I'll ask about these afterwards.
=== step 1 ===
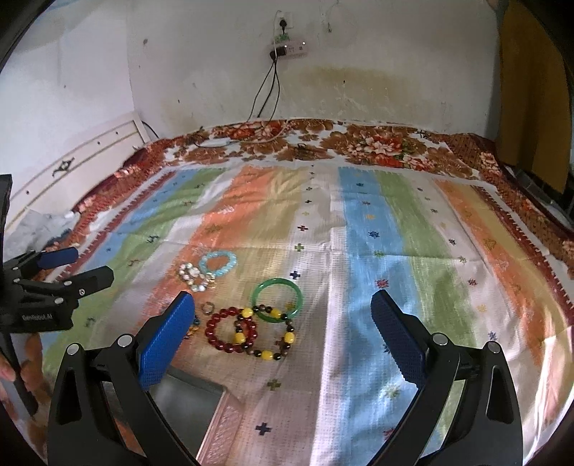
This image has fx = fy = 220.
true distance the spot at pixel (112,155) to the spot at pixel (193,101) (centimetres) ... 54
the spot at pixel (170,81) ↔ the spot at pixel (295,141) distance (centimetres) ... 84
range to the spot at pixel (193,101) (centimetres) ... 96
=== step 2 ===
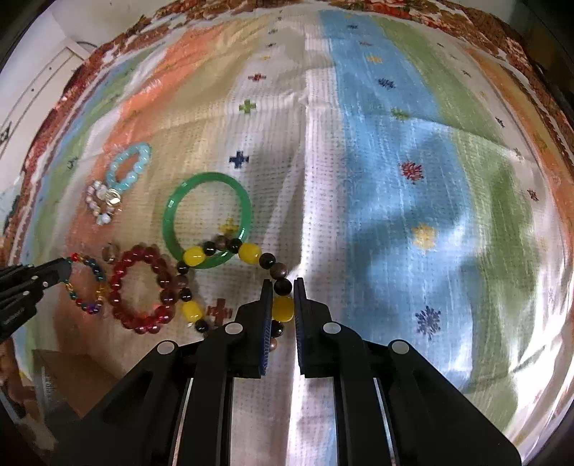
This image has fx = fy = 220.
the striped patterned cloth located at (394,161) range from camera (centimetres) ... 15
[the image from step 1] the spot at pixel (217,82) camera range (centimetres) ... 89
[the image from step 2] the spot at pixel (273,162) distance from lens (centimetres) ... 16
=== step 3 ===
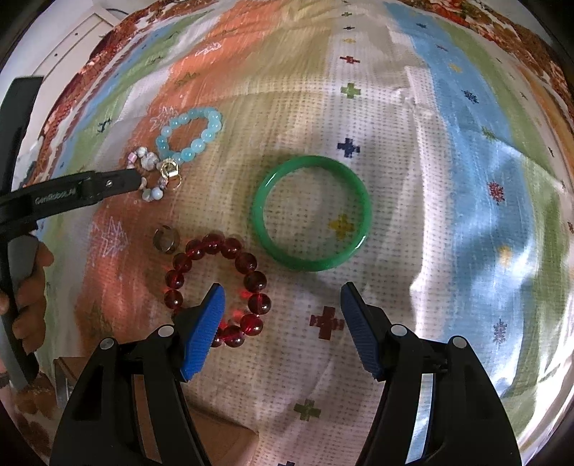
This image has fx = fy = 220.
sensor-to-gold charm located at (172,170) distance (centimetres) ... 16
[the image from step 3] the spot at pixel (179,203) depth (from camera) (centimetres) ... 15
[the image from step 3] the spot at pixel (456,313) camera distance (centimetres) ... 11
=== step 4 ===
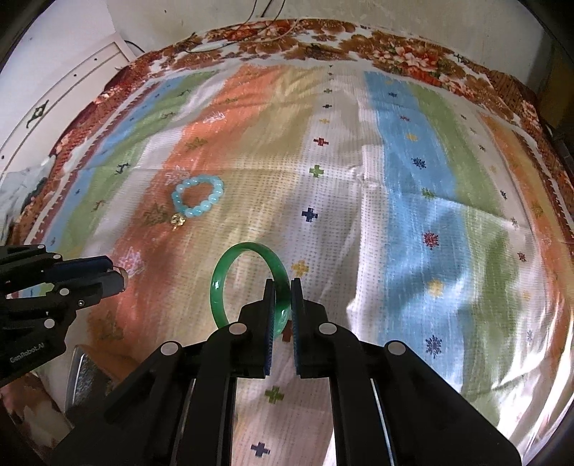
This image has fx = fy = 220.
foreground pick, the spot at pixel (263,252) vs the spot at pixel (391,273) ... spot at pixel (263,252)
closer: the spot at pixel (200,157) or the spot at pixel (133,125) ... spot at pixel (200,157)
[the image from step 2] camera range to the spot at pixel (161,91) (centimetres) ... 23
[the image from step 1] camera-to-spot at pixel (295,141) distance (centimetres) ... 86
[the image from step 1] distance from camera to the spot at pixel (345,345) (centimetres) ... 25
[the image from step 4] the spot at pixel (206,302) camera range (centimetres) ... 19
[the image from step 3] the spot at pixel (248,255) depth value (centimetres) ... 13
